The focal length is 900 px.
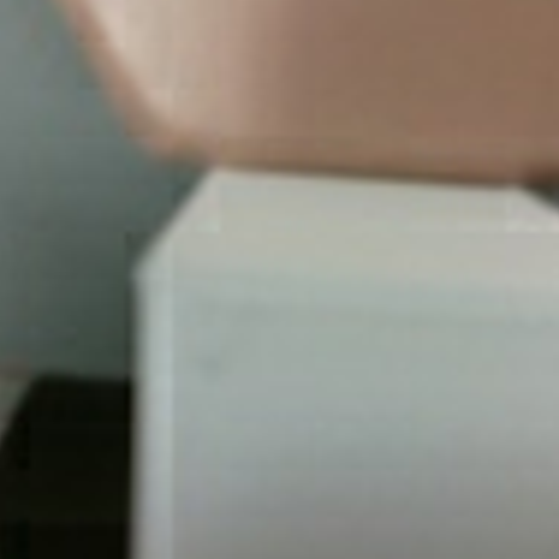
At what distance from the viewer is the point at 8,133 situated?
101mm

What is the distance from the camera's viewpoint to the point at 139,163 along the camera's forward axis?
0.10m

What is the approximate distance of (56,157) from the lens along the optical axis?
10.1 centimetres

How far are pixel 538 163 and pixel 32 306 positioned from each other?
57mm

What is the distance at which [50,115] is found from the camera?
10.1 cm

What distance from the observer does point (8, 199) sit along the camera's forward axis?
0.10 meters

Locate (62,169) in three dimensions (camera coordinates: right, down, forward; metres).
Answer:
(-0.024, -0.012, 0.101)

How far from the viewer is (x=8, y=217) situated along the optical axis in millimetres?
102

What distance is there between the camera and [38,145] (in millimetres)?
101

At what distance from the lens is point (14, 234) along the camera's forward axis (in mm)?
102

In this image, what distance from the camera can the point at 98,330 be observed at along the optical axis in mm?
104

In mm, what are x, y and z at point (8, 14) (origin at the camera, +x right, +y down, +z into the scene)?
(-28, -28, 100)

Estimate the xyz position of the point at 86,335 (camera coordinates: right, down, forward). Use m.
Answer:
(-0.022, 0.007, 0.104)
